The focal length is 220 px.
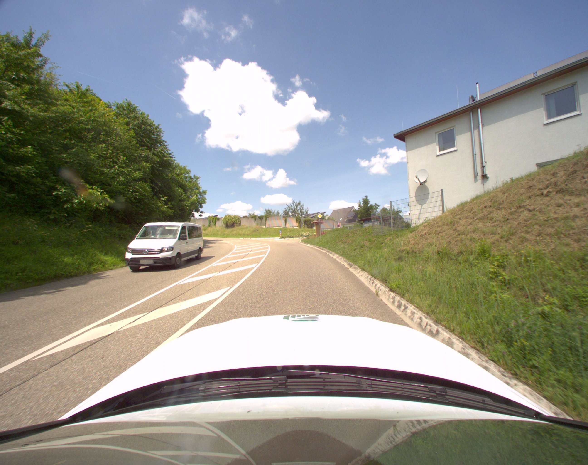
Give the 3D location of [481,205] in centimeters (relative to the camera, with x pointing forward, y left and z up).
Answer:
(635, -527, 74)

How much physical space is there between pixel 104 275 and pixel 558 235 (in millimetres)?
13915

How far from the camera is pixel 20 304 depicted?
541 centimetres

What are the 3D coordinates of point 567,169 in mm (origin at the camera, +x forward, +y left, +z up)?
(4777, -5858, 1312)

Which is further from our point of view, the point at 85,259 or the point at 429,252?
the point at 85,259

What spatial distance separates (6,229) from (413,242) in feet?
51.3

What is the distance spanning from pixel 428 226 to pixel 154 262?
11.6 metres

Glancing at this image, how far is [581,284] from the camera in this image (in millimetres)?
2574

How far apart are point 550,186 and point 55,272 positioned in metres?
15.4

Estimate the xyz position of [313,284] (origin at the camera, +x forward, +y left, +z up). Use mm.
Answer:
(6665, -469, -1586)

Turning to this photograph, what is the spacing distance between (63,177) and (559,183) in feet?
62.7

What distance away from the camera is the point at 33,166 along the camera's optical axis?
10156 millimetres

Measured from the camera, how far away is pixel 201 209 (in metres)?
45.0

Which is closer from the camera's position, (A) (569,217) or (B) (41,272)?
(A) (569,217)

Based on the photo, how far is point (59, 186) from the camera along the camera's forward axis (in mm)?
11248

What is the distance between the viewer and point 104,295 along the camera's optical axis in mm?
6011

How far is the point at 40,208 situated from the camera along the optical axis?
1107 centimetres

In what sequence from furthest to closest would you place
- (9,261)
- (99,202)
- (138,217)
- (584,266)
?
(138,217) → (99,202) → (9,261) → (584,266)

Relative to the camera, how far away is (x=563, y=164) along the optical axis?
5130mm

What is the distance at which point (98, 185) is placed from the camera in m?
13.0

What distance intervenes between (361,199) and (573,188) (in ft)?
135

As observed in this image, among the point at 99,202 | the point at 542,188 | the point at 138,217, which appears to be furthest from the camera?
the point at 138,217

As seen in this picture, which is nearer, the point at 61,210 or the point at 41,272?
the point at 41,272
